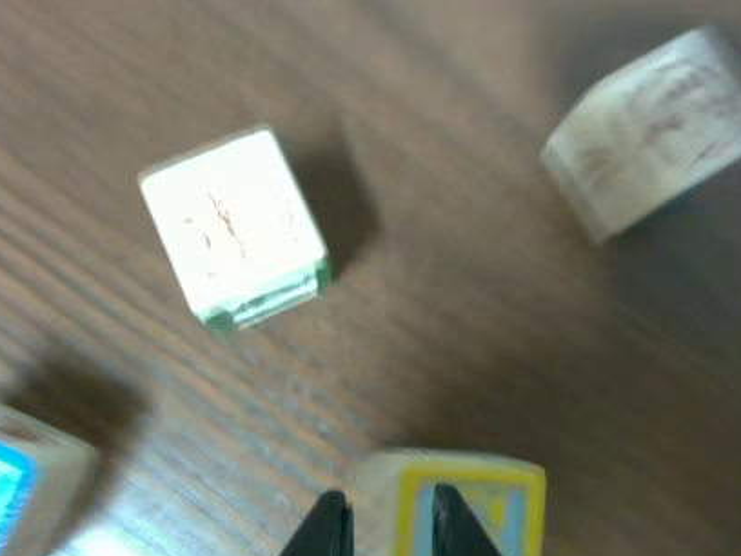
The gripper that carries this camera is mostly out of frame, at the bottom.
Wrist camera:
Prompt: Figure out the distance from the fingertips to the block near (222, 193). [cm]
Response: 7.4 cm

